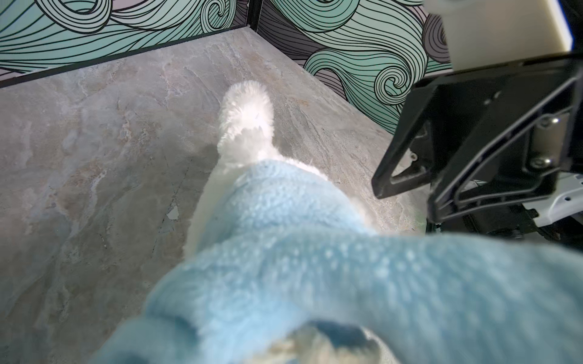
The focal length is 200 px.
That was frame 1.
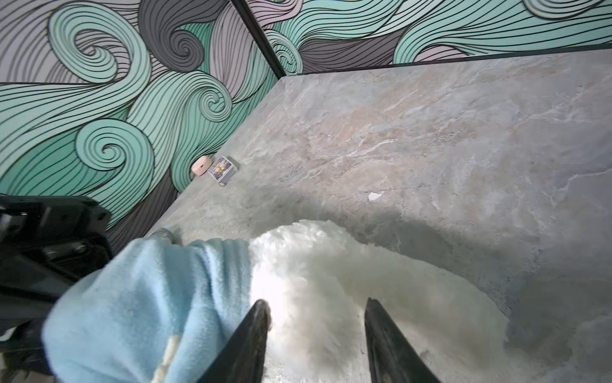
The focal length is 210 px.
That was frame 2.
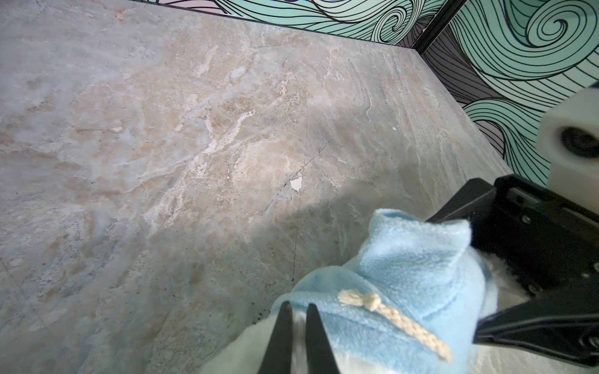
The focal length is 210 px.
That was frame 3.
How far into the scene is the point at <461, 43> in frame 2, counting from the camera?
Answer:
Around 427 millimeters
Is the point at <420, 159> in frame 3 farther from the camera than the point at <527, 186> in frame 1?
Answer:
Yep
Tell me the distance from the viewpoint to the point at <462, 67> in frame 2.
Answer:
Around 401 millimeters
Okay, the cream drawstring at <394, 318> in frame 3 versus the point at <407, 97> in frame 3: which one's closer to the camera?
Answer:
The cream drawstring at <394, 318> in frame 3
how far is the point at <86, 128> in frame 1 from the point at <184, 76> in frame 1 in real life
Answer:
Around 210 millimeters
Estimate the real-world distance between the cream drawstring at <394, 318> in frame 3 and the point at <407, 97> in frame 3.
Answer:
Around 494 millimeters
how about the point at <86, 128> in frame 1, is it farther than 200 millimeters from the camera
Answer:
Yep
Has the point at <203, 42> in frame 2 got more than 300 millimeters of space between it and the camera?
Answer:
Yep
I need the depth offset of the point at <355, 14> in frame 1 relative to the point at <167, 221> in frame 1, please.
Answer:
Around 283 millimeters
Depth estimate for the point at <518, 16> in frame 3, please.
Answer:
Around 495 millimeters
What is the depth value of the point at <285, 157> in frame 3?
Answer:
Around 268 millimeters
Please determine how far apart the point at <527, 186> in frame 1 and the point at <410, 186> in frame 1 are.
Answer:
Around 59 millimeters
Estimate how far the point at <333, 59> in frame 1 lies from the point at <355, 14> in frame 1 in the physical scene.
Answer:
Around 117 millimeters
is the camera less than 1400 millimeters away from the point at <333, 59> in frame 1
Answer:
Yep
